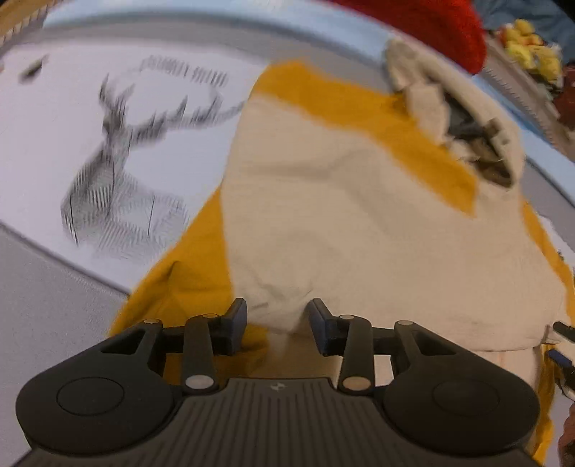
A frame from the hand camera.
camera distance: the surface at (x=323, y=132) less than the surface at (x=150, y=253)?

No.

camera distance: the surface at (x=256, y=387) less than the surface at (x=272, y=116)?

Yes.

camera distance: the surface at (x=447, y=143) less than the surface at (x=254, y=26)?

Yes.

Range to the surface at (x=64, y=155)? Use centimeters.

20.3 centimeters.

From the surface at (x=254, y=26), how far is the surface at (x=323, y=132)? Use centimeters.

31.1 centimeters.

